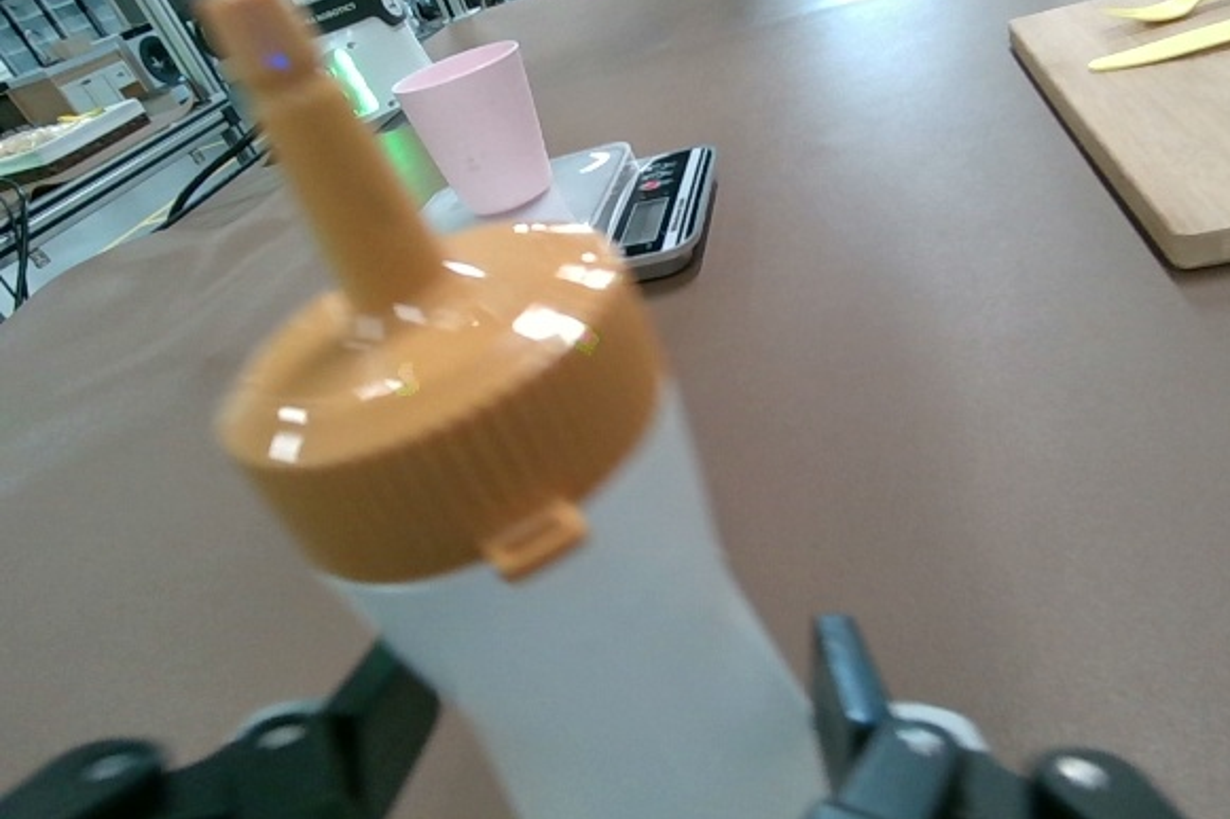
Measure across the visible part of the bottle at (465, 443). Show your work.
Real size ≈ 6.0 cm
Edges: (313, 561), (642, 308)
Size in the image = sqrt((642 - 313)^2 + (561 - 308)^2) = 415 px
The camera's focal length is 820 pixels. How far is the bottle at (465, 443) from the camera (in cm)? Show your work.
Depth = focal length * real size / size in the image = 820 * 6.0 / 415 = 11.9 cm
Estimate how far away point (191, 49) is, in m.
1.74
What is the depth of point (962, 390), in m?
0.30
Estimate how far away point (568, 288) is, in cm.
11.8
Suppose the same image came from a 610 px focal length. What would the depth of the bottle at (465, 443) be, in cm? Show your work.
Depth = focal length * real size / size in the image = 610 * 6.0 / 415 = 8.8 cm
